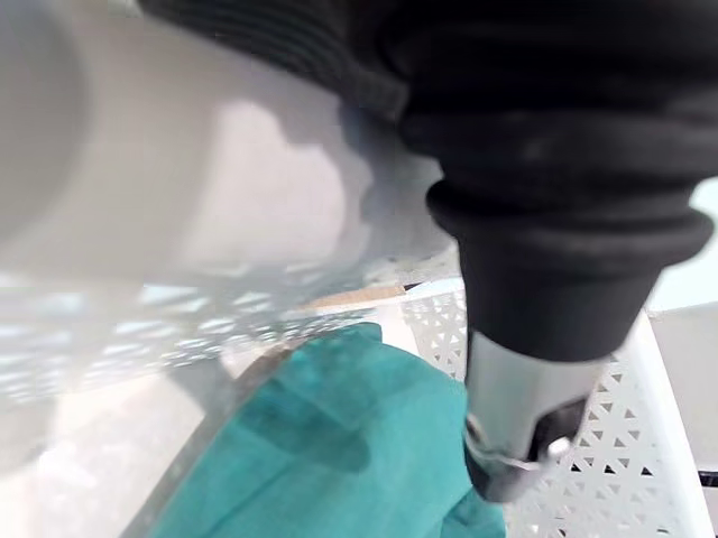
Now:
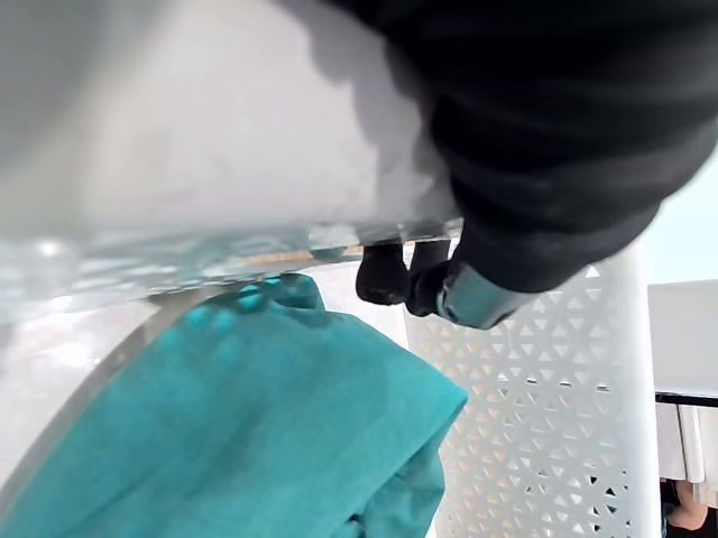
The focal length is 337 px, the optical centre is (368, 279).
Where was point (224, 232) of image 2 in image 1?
moved
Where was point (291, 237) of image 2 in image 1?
moved
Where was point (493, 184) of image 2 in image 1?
on the gripper
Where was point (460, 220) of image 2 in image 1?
moved
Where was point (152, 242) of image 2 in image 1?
moved
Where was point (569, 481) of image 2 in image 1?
out of view
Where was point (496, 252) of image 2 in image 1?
on the gripper
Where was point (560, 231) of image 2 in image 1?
on the gripper
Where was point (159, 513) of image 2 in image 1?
out of view
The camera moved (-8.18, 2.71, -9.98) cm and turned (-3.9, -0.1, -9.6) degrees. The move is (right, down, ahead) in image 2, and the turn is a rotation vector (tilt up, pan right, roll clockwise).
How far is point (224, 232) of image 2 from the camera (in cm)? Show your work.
Same point in image 1: it moved, so can't triangulate
Estimated depth: about 5.4 cm
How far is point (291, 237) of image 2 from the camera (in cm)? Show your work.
Same point in image 1: it moved, so can't triangulate
Estimated depth: about 6.5 cm
